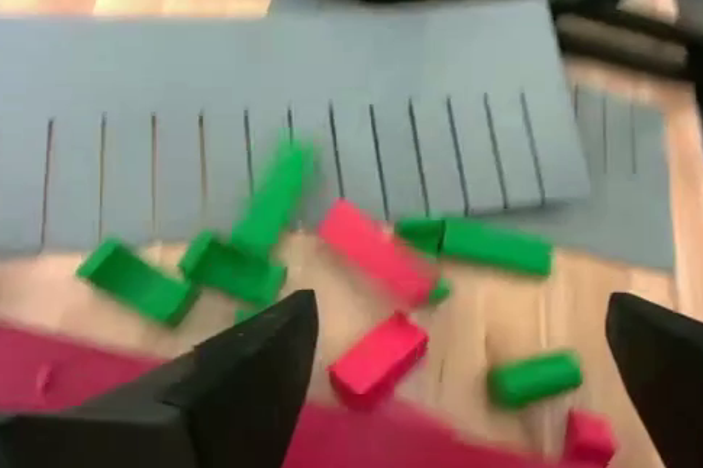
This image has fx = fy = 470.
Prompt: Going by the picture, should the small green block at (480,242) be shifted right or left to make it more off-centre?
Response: Right.

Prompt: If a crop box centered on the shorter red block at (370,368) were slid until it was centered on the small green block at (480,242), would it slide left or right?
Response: Right.

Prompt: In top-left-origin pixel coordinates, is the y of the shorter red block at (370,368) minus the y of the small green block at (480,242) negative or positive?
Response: Positive.

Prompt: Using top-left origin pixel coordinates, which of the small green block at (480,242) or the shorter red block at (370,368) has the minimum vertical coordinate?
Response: The small green block.

